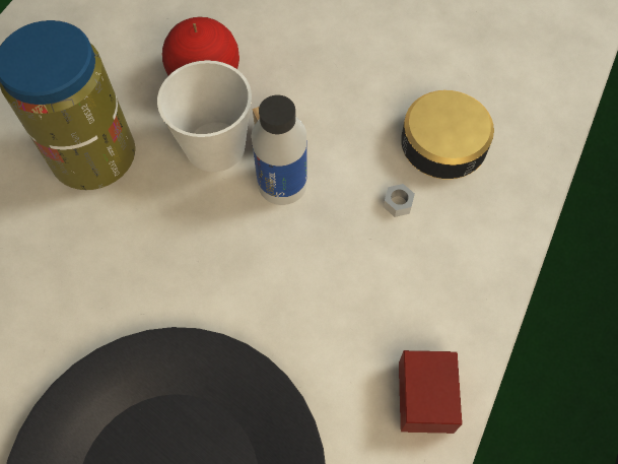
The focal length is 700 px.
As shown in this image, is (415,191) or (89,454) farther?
(415,191)

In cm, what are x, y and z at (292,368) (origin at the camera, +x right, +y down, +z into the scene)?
(-1.4, 11.5, 59.5)

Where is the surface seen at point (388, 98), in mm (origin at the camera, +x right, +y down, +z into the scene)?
(81, -136, 720)

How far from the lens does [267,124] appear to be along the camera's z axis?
0.566 metres

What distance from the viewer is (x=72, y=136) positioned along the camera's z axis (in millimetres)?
590

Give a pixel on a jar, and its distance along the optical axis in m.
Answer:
(66,103), 0.558 m

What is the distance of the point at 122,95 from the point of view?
0.723 m

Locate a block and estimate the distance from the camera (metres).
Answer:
[429, 392], 0.548 metres

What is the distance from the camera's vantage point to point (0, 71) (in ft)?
1.806

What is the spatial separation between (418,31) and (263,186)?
262 millimetres

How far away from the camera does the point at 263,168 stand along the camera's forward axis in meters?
0.614

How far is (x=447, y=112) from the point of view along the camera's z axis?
66.9 centimetres

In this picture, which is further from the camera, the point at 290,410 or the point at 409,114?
the point at 409,114

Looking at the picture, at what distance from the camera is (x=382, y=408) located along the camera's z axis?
58.0 centimetres

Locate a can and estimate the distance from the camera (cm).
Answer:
(447, 134), 65.8 cm

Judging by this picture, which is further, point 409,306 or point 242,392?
point 409,306

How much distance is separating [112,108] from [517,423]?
993 millimetres

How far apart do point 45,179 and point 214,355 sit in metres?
0.252

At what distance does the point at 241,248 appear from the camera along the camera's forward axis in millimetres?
645

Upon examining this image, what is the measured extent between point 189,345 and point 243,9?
1.276ft

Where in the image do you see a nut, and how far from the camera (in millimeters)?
(399, 193), 663 millimeters
